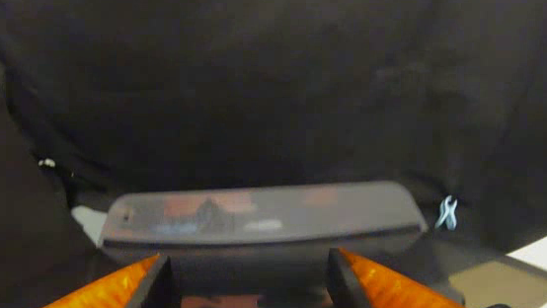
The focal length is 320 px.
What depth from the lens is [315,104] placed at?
82.2cm

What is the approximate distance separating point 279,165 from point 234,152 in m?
0.150

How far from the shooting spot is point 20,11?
0.525 metres

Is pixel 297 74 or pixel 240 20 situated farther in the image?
pixel 297 74

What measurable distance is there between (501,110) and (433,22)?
15.37 inches

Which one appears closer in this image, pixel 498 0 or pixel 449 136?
pixel 498 0

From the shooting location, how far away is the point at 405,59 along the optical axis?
0.746m

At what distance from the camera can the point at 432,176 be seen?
1073 mm

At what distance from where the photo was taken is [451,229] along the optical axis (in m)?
1.155

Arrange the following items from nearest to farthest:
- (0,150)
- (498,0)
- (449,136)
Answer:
(0,150) → (498,0) → (449,136)

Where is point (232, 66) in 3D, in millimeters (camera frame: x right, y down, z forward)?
(-95, -236, 721)

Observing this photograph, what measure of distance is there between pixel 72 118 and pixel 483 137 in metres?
1.282

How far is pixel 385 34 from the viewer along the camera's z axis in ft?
2.252

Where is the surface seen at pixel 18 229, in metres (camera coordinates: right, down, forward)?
(-0.223, 0.085, 0.206)

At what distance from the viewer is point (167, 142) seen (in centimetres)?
88.0

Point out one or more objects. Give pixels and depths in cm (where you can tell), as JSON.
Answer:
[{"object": "black cloth wall", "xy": [302, 62], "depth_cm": 72.9}, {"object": "washing machine lid", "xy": [263, 222]}]

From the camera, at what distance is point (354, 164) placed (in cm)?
101.0

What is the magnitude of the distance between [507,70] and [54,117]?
135.8cm
